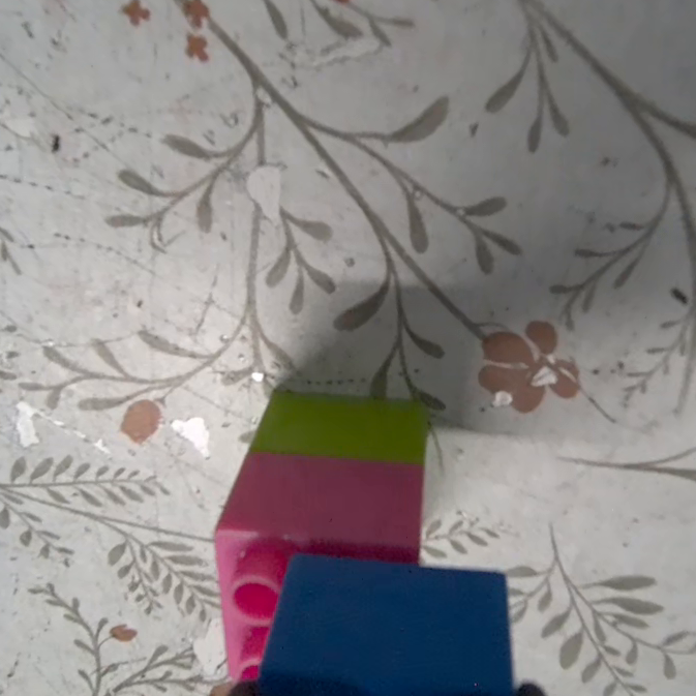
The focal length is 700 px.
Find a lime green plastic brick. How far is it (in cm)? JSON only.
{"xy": [325, 426], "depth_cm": 13.3}
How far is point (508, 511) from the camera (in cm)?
14.8
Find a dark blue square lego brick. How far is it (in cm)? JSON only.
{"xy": [387, 671], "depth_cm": 8.7}
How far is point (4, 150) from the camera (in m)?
0.124
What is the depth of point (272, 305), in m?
0.132
